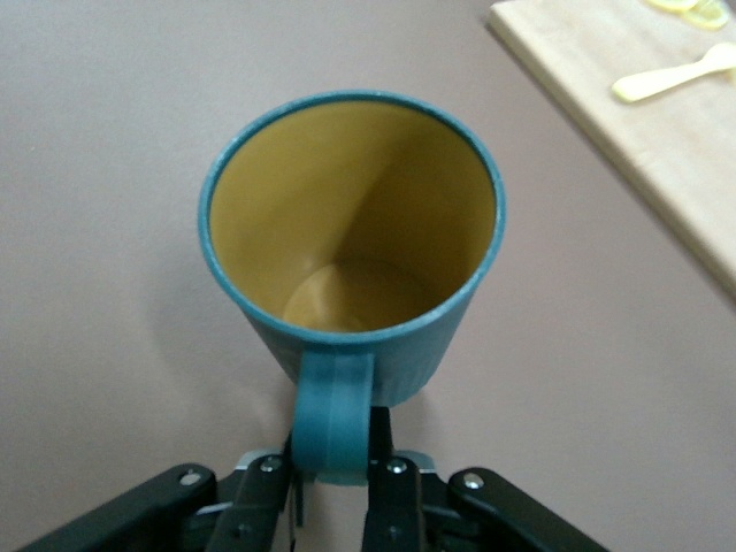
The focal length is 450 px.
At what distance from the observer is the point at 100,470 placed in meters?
0.203

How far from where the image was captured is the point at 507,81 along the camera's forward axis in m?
0.364

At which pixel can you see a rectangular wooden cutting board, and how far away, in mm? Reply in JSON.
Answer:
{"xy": [644, 127], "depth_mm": 338}

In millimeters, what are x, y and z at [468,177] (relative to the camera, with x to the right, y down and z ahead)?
(29, -31, 133)

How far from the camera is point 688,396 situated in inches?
10.30

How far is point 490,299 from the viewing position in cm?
27.2

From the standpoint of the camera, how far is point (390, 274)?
206mm

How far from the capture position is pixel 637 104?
34.8cm

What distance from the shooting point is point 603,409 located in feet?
0.821

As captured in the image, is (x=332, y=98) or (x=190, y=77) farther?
(x=190, y=77)

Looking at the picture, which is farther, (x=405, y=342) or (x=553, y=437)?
(x=553, y=437)

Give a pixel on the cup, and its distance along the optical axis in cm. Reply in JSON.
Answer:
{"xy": [345, 230], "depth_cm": 18.9}

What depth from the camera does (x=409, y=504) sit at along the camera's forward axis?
0.322 ft

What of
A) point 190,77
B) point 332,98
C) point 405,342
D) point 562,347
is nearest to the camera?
point 405,342

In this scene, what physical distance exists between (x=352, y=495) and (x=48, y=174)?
0.255 meters

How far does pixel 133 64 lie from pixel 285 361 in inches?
11.60

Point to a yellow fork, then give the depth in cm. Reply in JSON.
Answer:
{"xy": [679, 74], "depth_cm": 36.3}

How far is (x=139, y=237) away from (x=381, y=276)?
0.149 m

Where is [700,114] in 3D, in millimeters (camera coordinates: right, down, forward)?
(264, -133, 354)

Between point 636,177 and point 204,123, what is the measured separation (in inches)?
12.15
